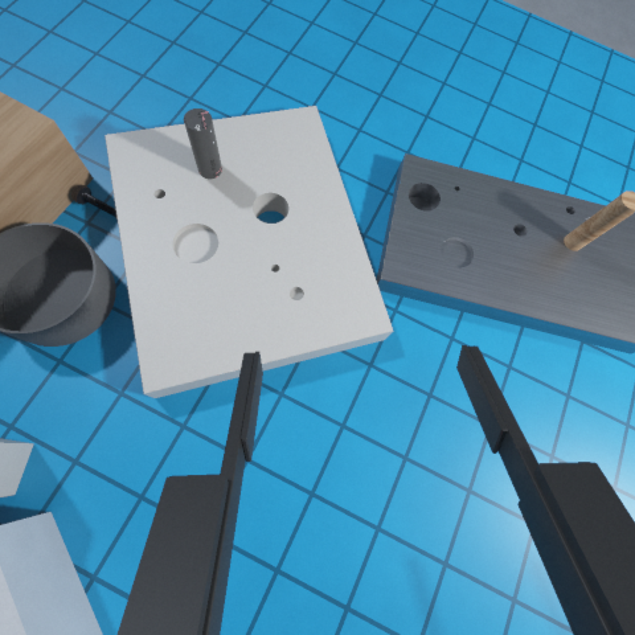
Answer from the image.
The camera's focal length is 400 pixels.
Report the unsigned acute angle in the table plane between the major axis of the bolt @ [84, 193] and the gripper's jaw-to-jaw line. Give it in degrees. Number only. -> 30
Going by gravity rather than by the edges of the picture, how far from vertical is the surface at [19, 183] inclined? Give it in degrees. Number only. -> 0
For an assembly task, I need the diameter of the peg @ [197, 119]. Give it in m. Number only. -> 0.018
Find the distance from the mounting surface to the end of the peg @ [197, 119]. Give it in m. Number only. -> 0.049
